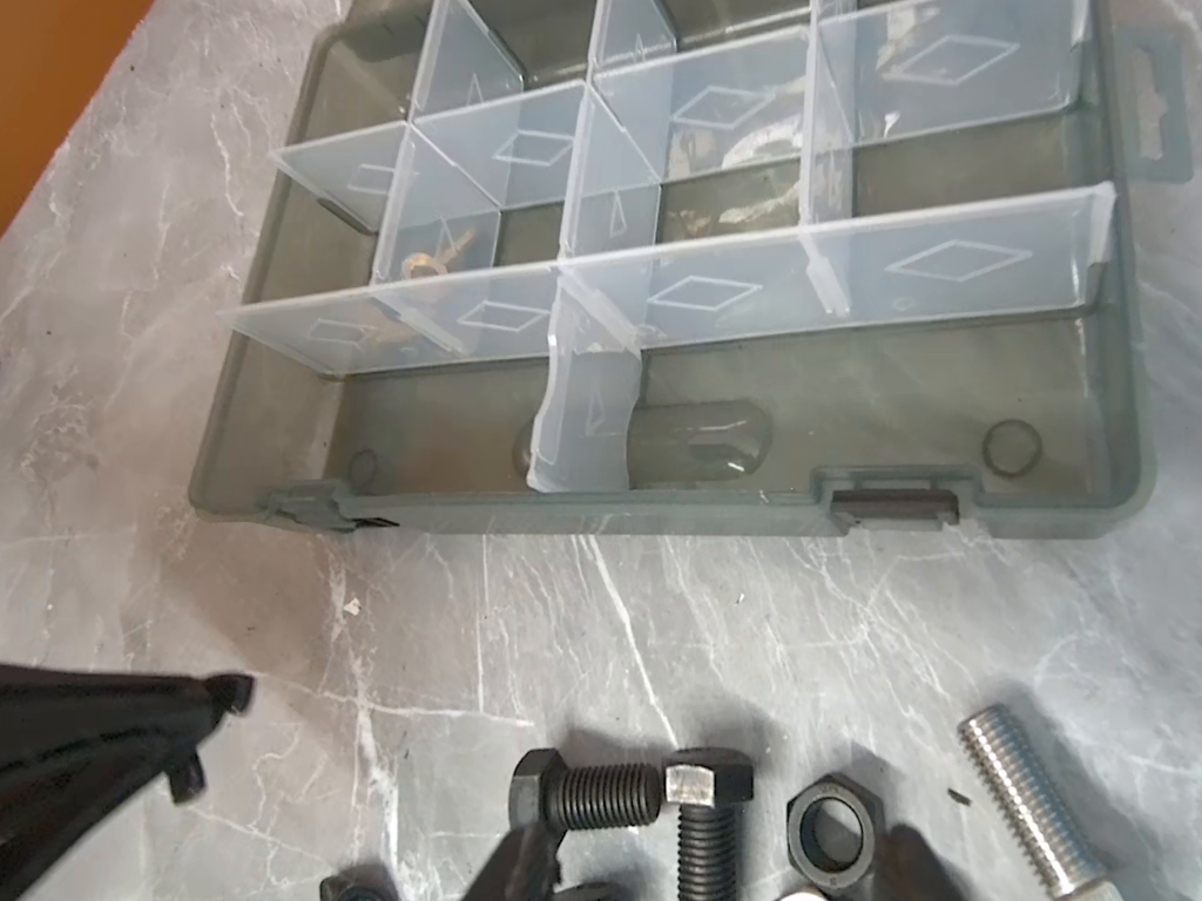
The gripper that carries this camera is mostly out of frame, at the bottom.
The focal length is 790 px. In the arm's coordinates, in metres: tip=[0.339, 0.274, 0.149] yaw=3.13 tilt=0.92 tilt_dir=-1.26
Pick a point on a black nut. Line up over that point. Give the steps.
Black nut: at (831, 874)
Where the gripper would land: (889, 808)
Gap right in the image ≈ -0.013 m
Gap up in the image ≈ -0.014 m
Image right, in the arm's axes = (cos(yaw), sin(yaw)) = (cos(3.13), sin(3.13)) = (-1.000, 0.012)
Image up, in the arm's axes = (-sin(yaw), cos(yaw)) = (-0.012, -1.000)
Move = gap right · image right + gap up · image up = -0.013 · (-1.000, 0.012) + (-0.014) · (-0.012, -1.000) = (0.013, 0.014) m
Goal = tip + move = (0.339, 0.274) + (0.013, 0.014) = (0.352, 0.288) m
Length of the move = √(0.013² + 0.014²) = 0.019 m
Lined up before moving (within 0.02 m)? 0.019 < 0.02, so yes
